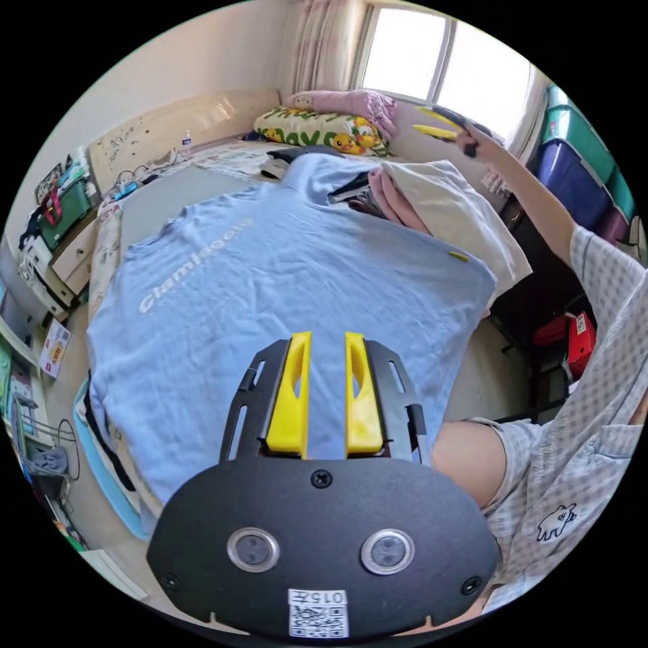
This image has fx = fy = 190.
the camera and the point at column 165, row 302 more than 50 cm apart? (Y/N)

N

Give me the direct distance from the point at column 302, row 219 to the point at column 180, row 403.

The vector from the point at column 302, row 219 to the point at column 180, row 403 has a length of 38.5 cm.

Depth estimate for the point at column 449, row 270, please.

The point at column 449, row 270 appears at a camera distance of 28.9 cm.

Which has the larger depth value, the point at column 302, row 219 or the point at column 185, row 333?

Of the point at column 302, row 219 and the point at column 185, row 333, the camera is farther from the point at column 302, row 219.

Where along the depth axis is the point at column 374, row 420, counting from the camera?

The point at column 374, row 420 has a depth from the camera of 6.8 cm.

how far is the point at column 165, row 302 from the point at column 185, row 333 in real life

In the real scene, the point at column 185, row 333 and the point at column 165, row 302 are separated by 8.4 cm, point to point.

